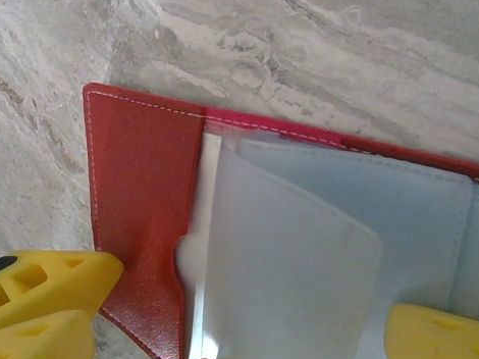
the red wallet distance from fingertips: 2.9 in
